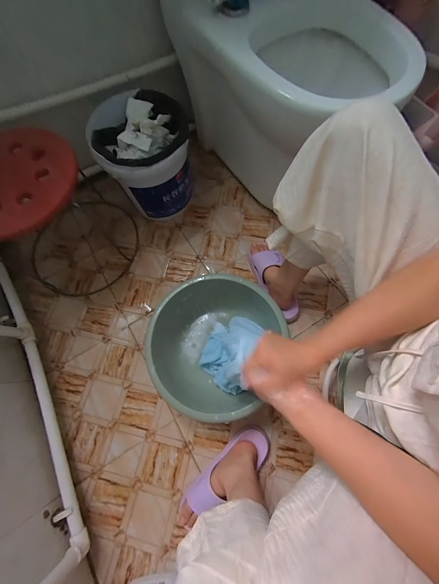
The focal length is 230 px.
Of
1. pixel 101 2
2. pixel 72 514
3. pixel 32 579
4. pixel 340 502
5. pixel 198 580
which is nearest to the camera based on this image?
pixel 198 580

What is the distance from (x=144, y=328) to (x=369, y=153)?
0.648 metres

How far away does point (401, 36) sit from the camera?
1.547ft

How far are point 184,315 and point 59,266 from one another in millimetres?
475

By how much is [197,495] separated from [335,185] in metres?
0.674

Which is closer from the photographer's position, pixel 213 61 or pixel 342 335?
pixel 342 335

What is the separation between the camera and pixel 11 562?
0.396 m

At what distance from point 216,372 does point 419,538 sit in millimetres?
448

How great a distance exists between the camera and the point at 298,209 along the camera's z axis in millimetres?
398

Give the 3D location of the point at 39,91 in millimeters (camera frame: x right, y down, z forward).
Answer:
(-482, -537, 614)

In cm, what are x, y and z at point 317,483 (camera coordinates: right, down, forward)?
(13.9, 27.2, 32.5)

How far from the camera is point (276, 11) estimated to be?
542 mm

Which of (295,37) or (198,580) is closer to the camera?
(198,580)

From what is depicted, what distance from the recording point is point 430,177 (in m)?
0.310

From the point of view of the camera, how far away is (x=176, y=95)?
76.8cm

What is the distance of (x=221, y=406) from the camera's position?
0.577 meters

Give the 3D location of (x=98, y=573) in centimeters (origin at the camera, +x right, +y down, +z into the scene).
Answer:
(-26.6, 62.2, 50.5)

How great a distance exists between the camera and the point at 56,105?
0.632 metres

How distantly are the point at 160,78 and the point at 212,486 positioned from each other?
3.657ft

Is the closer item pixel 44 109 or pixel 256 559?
pixel 256 559

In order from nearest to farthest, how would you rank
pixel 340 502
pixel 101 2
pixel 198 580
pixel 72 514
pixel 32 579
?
pixel 198 580
pixel 340 502
pixel 32 579
pixel 72 514
pixel 101 2

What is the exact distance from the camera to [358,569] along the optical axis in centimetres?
22.2

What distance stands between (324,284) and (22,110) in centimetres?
97.5
